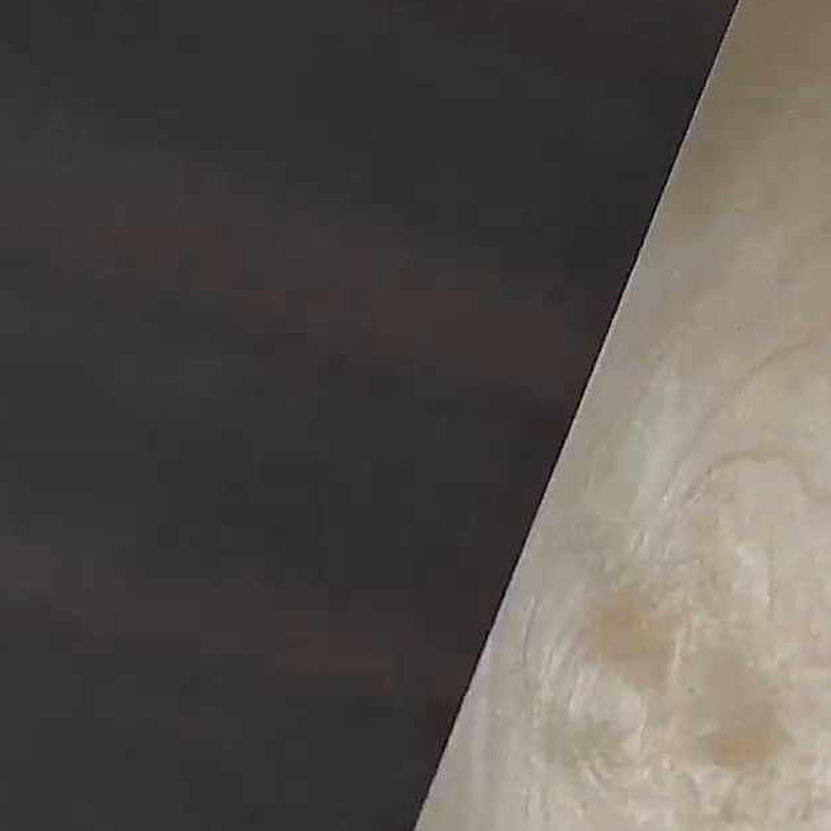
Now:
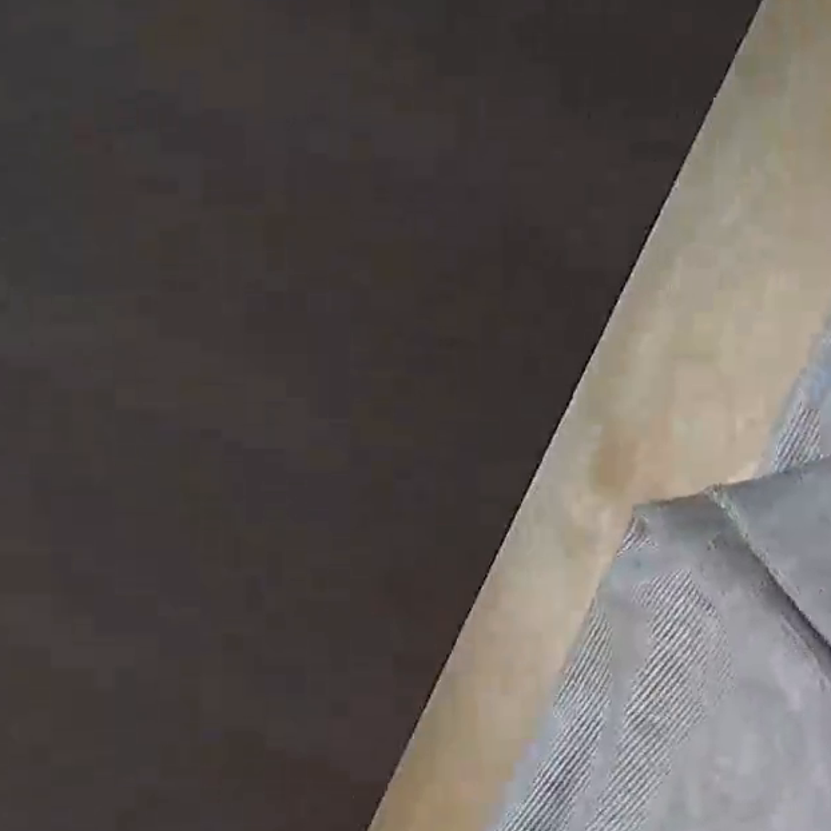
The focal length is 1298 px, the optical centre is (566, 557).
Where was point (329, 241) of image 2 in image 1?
[157, 365]
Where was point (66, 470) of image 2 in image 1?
out of view
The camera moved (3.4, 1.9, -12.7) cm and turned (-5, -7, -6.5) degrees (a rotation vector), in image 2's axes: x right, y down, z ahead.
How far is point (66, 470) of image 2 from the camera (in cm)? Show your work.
Match in image 1: out of view, so can't triangulate
Depth: about 93.6 cm
